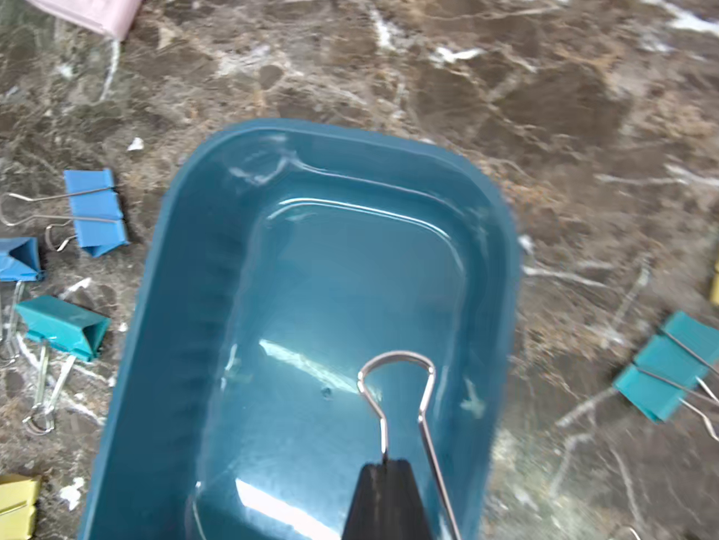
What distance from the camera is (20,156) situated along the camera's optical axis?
282 millimetres

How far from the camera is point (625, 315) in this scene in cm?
19.7

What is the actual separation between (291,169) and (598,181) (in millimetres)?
175

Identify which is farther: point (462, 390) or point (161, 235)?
point (462, 390)

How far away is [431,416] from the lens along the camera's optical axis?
205 millimetres

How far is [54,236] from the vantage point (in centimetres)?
27.0

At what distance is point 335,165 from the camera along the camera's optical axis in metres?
0.198

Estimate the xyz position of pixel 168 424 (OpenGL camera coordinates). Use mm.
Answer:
(-99, -75, -198)

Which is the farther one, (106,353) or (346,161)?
(106,353)

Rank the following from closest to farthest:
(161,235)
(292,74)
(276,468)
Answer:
1. (161,235)
2. (276,468)
3. (292,74)

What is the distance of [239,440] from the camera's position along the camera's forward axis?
0.222 meters

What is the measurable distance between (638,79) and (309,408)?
262 mm

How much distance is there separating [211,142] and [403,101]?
0.120m

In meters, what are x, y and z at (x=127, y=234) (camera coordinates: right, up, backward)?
(-0.155, 0.022, -0.259)

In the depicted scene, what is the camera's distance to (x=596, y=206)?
206 mm

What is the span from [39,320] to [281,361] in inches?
6.27

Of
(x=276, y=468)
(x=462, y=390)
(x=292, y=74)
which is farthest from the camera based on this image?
(x=292, y=74)

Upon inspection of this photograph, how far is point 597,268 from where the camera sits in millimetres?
203

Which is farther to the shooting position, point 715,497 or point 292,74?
point 292,74

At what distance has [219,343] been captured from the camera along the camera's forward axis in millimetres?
221

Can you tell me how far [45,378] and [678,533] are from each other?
38.7 cm

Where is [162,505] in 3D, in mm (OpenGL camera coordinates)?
(-102, -115, -199)

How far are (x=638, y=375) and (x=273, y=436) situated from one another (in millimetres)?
202
